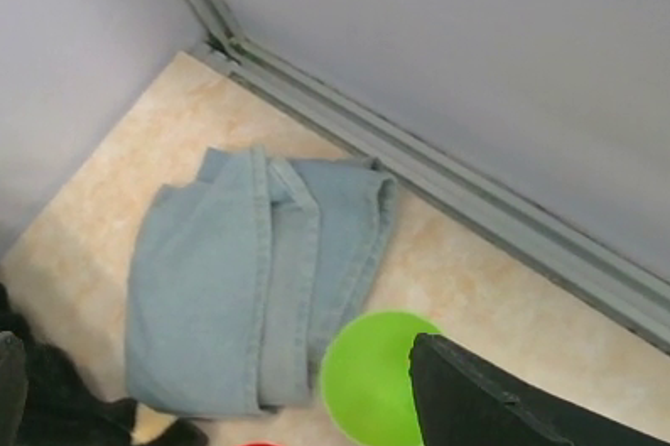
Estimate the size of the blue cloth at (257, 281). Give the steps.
Real size ≈ 22.5 cm
Endpoints: (242, 415), (272, 160)
Size in the image = sqrt((272 - 242)^2 + (415 - 160)^2) = 257 px
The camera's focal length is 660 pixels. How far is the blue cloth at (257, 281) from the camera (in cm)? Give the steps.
Depth = focal length * real size / size in the image = 660 * 22.5 / 257 = 57.8 cm
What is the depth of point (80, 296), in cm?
71.3
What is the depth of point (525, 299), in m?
0.53
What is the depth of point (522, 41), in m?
0.41
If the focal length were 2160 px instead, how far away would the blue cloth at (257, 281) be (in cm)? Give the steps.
Depth = focal length * real size / size in the image = 2160 * 22.5 / 257 = 189.1 cm
